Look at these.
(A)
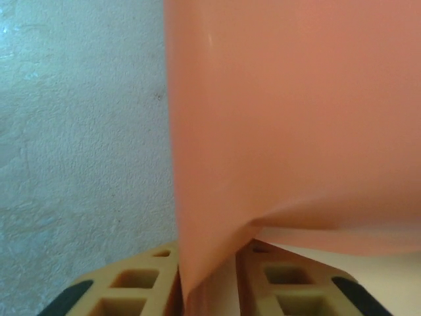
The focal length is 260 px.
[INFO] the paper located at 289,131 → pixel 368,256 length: 6.0 cm.
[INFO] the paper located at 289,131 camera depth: 10.9 cm.
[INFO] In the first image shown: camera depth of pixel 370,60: 12.0 cm.
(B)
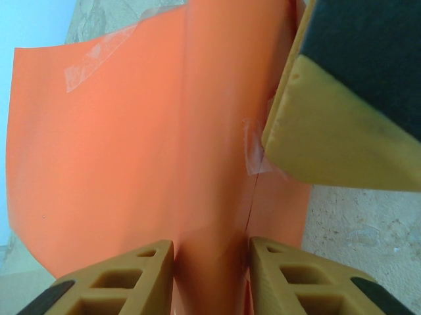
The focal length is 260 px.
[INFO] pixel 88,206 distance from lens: 13.6 cm.
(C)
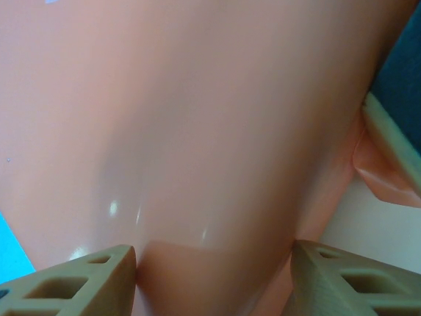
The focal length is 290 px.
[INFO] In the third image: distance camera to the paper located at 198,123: 8.2 cm.
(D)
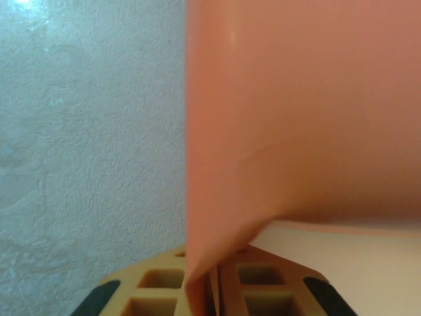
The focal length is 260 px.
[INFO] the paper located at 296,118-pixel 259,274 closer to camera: Pixel 259,274.
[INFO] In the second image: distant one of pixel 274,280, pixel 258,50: Pixel 258,50.
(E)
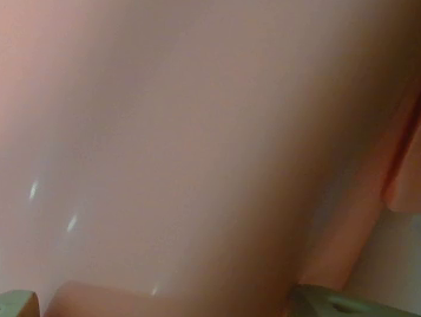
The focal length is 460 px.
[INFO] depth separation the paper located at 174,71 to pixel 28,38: 2.0 cm.
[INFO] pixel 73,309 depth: 8.4 cm.
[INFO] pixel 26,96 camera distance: 9.8 cm.
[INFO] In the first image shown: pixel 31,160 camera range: 10.7 cm.
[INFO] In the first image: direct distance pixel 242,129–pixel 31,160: 9.0 cm.
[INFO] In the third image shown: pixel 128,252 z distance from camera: 8.5 cm.
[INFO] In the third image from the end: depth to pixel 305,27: 6.8 cm.
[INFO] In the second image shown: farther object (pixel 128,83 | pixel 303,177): Pixel 128,83.
